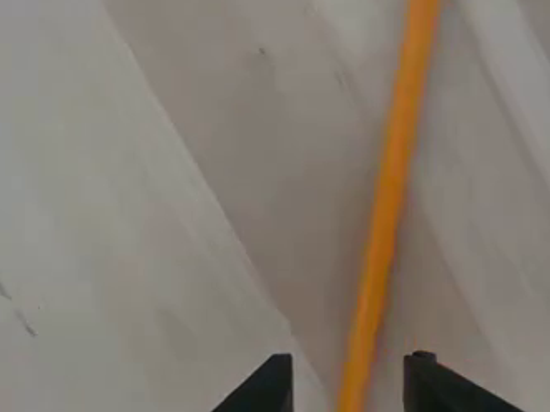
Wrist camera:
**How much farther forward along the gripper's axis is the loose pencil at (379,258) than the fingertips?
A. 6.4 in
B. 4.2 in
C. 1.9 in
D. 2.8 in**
C.

